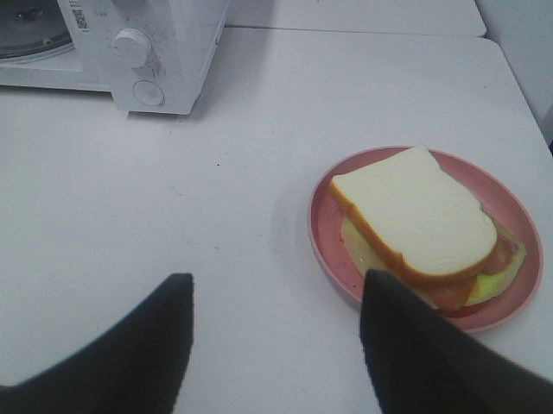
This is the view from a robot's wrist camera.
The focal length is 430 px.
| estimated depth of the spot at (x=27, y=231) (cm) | 43.1 |
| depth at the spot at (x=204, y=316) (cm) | 37.1 |
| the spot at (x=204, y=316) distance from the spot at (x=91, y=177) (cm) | 21.8 |
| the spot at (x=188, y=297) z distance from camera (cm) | 11.4 |
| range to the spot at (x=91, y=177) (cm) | 48.0 |
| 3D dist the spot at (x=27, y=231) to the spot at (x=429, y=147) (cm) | 44.5 |
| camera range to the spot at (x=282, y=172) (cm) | 48.5 |
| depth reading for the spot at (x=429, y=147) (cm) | 51.3 |
